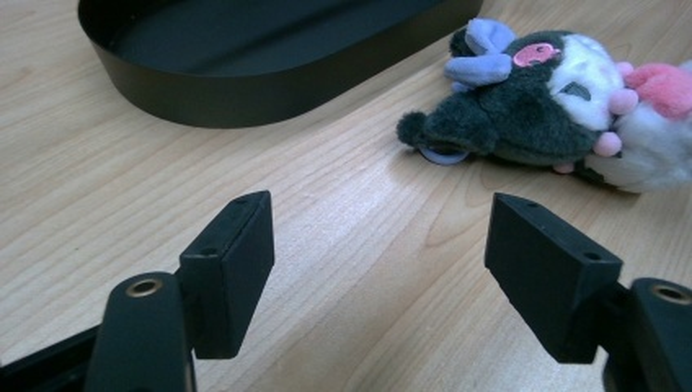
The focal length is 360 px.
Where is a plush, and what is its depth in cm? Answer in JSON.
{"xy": [534, 103], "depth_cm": 14.4}
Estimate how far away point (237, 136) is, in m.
0.177
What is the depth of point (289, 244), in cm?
14.3
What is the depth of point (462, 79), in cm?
15.9
